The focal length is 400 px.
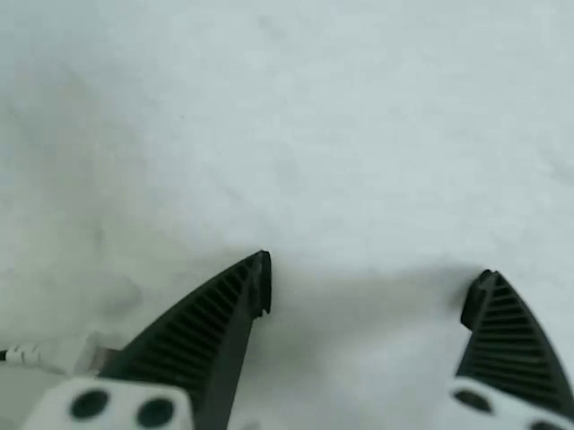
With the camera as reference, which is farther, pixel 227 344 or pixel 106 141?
pixel 106 141

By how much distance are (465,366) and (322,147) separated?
0.219 feet

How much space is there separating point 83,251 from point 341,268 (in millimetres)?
83

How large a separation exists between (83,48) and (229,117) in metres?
0.047

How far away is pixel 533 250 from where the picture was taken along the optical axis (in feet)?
0.388

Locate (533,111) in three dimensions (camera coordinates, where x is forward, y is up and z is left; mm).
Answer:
(110, 28, -65)

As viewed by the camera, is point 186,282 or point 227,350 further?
point 186,282

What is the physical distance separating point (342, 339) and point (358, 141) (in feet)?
0.206

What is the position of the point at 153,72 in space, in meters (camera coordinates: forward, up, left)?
(0.118, 0.042, 0.041)

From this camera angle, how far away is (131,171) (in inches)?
4.89

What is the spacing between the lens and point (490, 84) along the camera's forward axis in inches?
4.31

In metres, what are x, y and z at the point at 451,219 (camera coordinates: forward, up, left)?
(0.118, -0.001, -0.046)

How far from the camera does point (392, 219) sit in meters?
0.120

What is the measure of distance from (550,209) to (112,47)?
5.27 inches

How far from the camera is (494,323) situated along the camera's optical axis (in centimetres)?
9.5

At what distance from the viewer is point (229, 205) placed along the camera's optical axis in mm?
124

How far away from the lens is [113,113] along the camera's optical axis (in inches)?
4.77

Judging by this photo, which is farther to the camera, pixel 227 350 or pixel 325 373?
pixel 325 373

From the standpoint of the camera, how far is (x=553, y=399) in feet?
0.247

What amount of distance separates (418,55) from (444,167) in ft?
0.103

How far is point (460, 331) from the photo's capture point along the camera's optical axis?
126 millimetres
